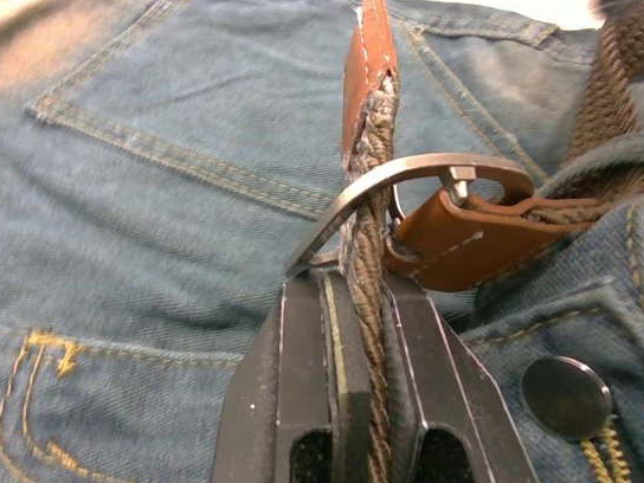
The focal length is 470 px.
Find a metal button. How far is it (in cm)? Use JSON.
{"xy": [565, 395], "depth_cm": 8.3}
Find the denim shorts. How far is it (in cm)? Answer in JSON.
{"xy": [142, 176], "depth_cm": 17.7}
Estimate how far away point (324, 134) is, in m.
0.194
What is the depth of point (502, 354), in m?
0.096
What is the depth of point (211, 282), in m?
0.148
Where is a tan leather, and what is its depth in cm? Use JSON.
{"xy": [461, 248], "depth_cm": 8.9}
